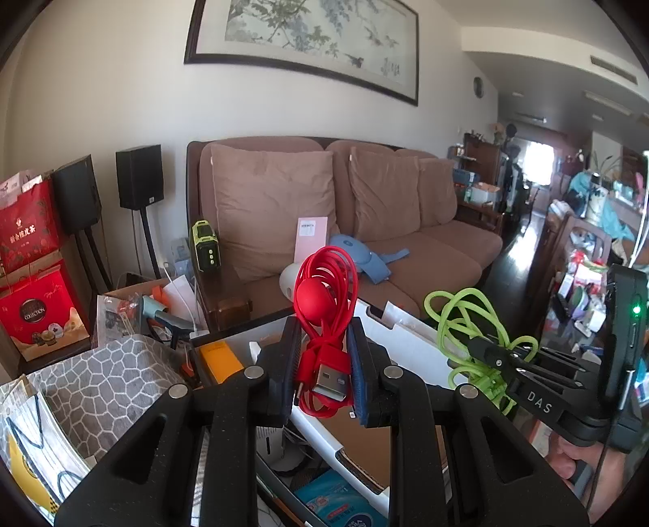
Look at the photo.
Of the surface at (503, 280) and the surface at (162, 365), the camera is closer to the surface at (162, 365).
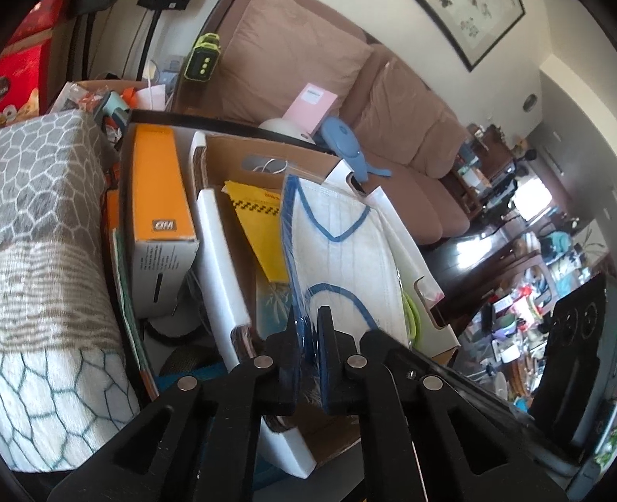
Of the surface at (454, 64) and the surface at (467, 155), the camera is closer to the surface at (454, 64).
